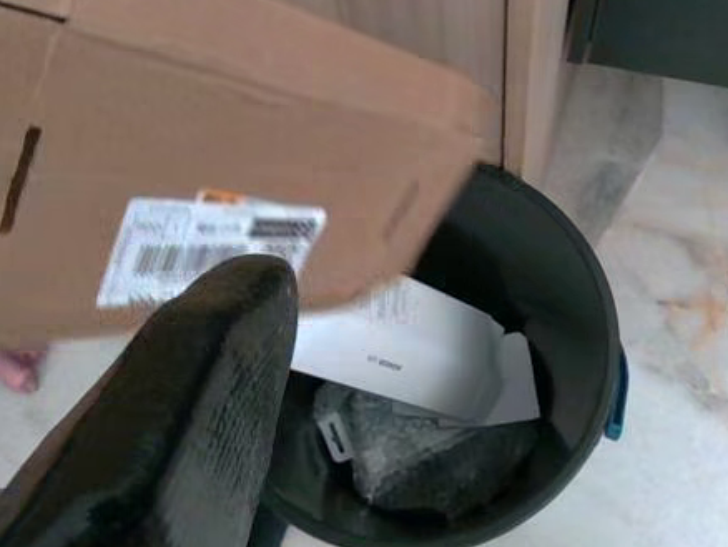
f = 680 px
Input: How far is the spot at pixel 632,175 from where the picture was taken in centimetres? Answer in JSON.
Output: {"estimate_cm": 78.4}
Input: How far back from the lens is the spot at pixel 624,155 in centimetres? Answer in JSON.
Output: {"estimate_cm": 79.3}
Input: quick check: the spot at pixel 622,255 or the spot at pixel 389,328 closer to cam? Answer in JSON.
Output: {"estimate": "spot at pixel 389,328"}
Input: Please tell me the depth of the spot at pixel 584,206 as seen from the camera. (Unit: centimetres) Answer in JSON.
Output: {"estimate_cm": 78.3}
